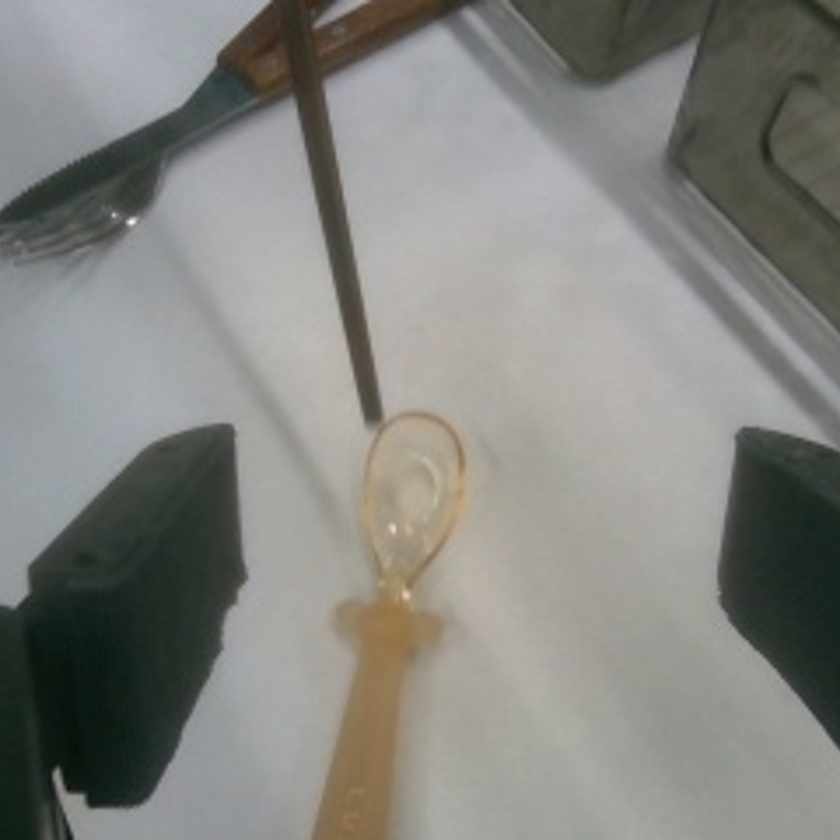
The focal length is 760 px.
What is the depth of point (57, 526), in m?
0.217
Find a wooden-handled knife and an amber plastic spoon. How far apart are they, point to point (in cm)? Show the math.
Wooden-handled knife: pixel (274, 54), depth ≈ 26.8 cm
Amber plastic spoon: pixel (407, 502), depth ≈ 21.2 cm
Difference across the image ≈ 16.0 cm
Depth difference = 26.8 - 21.2 = 5.6 cm
Distance = sqrt(difference across the image^2 + depth difference^2) = sqrt(16.0^2 + 5.6^2) = 17.0 cm
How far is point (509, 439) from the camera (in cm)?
21.7
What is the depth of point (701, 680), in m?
0.189
